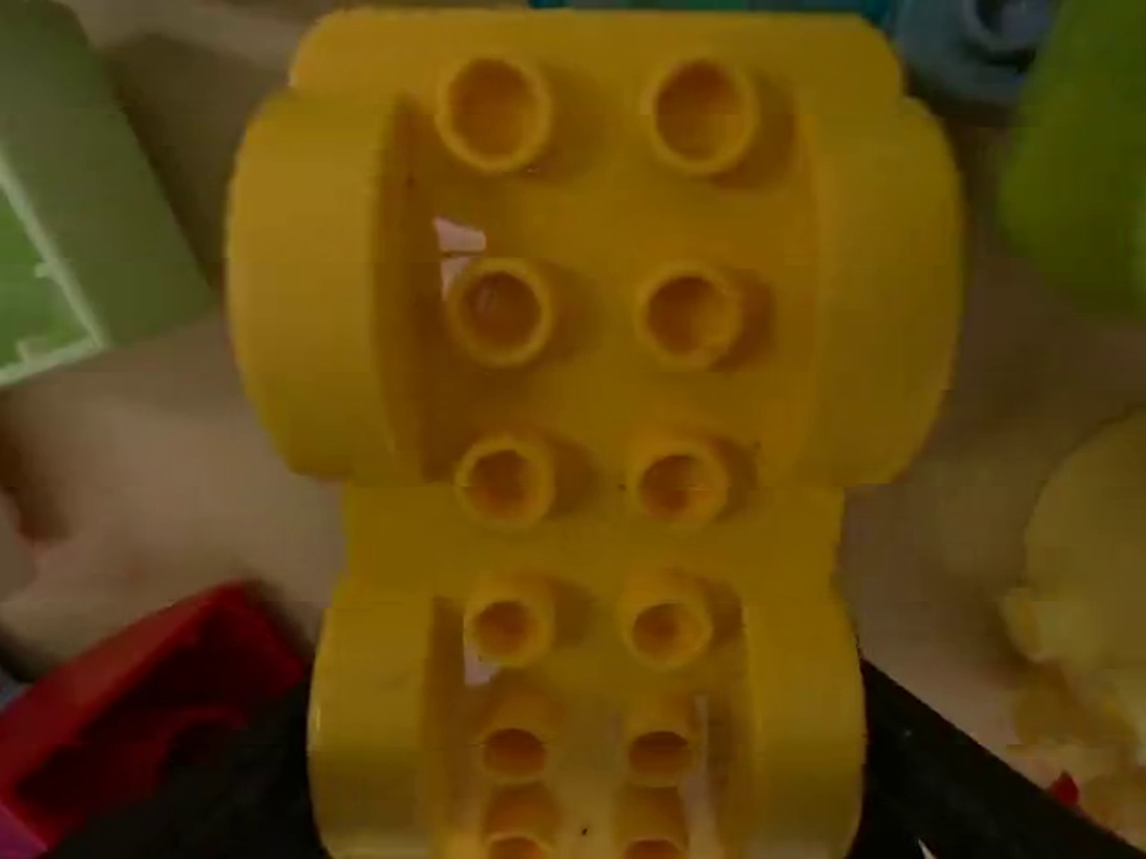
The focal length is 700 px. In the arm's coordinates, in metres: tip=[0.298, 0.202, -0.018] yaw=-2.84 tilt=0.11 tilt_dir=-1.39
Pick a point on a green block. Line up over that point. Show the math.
Green block: at (92, 199)
Where the gripper would land: (591, 689)
Gap right in the picture ≈ -0.047 m
Gap up in the picture ≈ 0.063 m
Picture right, in the arm's axes = (cos(yaw), sin(yaw)) = (cos(-2.84), sin(-2.84)) = (-0.955, -0.297)
Picture up, in the arm's axes = (-sin(yaw), cos(yaw)) = (0.297, -0.955)
Move = gap right × picture right + gap up × picture up = -0.047 × (-0.955, -0.297) + 0.063 × (0.297, -0.955) = (0.064, -0.046) m
Target = tip + move = (0.298, 0.202) + (0.064, -0.046) = (0.362, 0.156) m
Distance to move = √(0.064² + (-0.046)²) = 0.079 m
Lined up before the move (within 0.02 m)? 0.079 ≥ 0.02, so no
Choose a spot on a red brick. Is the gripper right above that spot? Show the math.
Red brick: at (153, 705)
Where the gripper would land: (591, 689)
Gap right in the picture ≈ -0.056 m
Gap up in the picture ≈ 0.002 m
Picture right, in the arm's axes = (cos(yaw), sin(yaw)) = (cos(-2.84), sin(-2.84)) = (-0.955, -0.297)
Picture up, in the arm's axes = (-sin(yaw), cos(yaw)) = (0.297, -0.955)
Move = gap right × picture right + gap up × picture up = -0.056 × (-0.955, -0.297) + 0.002 × (0.297, -0.955) = (0.054, 0.015) m
Target = tip + move = (0.298, 0.202) + (0.054, 0.015) = (0.352, 0.217) m
Distance to move = √(0.054² + 0.015²) = 0.056 m
Lined up (within 0.02 m)? 0.056 ≥ 0.02, so no
